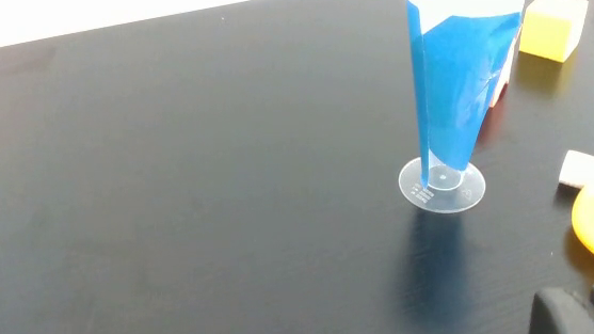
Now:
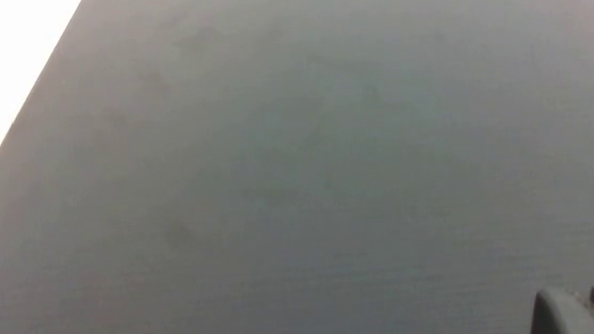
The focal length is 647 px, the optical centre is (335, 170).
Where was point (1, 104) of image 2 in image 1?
out of view
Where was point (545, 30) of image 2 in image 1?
[285, 178]
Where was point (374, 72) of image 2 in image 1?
[139, 250]
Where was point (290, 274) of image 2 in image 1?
out of view
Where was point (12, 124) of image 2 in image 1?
out of view
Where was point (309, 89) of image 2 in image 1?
[78, 283]
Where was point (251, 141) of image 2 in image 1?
out of view
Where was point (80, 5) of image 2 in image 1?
out of view
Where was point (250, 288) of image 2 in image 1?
out of view
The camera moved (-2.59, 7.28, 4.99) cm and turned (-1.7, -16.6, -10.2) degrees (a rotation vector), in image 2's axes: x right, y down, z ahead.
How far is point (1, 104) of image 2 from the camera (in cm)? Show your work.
Match in image 1: out of view, so can't triangulate
Depth: about 31.9 cm
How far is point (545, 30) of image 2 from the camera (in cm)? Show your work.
Match in image 1: (285, 178)
Lens distortion: small
Without the rotation = (285, 178) rotated by (1.7, 16.6, 10.2) degrees = (475, 167)
Parallax in y = 167 - 30 = 137 px
Pixels from centre = 167 - 170 = -3 px
Depth = (focal length * move down - pixels from centre * move ahead) / parallax = (647 * 7.28 - (-3) * 4.99) / 137 = (4710.16 - (-14.97)) / 137 = 4725.13 / 137 = 34.5 cm
